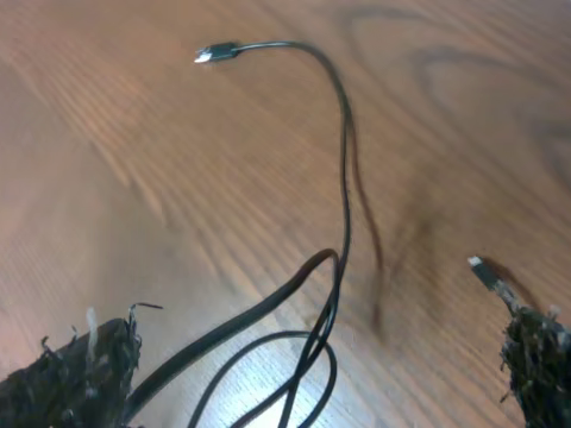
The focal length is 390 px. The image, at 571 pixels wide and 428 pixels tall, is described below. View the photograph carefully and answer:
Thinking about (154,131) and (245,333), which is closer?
(245,333)

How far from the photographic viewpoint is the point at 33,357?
38.5 centimetres

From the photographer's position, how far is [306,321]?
30.3 centimetres

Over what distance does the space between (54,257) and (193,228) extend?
0.161 m

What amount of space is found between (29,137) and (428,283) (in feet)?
1.487

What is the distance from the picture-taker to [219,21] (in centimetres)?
39.7

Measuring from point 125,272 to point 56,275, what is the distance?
3.27 inches

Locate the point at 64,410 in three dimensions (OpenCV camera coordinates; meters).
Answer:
(-0.043, 0.038, 0.078)

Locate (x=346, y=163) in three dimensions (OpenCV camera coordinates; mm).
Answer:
(51, -42, 319)

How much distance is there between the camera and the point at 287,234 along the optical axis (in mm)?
323

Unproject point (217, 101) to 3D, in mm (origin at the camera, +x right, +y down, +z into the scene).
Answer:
(-65, -108, 376)

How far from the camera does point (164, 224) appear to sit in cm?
36.6

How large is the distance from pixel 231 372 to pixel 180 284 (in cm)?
8.8

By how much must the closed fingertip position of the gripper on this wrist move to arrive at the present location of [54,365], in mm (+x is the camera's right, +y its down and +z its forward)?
(-49, -6, -21)

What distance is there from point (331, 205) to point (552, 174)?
0.164m

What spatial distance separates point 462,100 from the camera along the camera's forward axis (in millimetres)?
297

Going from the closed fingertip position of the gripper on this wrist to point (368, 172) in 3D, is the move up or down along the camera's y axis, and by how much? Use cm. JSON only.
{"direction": "up", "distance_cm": 6.8}

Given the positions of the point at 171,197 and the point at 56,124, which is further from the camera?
the point at 56,124

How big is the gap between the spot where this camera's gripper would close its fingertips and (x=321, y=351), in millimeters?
213

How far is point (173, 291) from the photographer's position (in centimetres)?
34.8

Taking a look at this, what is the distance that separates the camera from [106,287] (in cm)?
37.4

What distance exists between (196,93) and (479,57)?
25.9 cm

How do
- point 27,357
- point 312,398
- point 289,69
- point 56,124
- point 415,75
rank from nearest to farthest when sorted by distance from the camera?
point 312,398 → point 415,75 → point 289,69 → point 27,357 → point 56,124

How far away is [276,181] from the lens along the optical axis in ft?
1.105

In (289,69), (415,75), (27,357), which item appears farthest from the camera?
(27,357)

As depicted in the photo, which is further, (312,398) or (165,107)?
(165,107)

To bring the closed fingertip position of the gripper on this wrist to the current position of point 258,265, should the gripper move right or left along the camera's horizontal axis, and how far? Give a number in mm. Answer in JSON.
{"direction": "left", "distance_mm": 28}
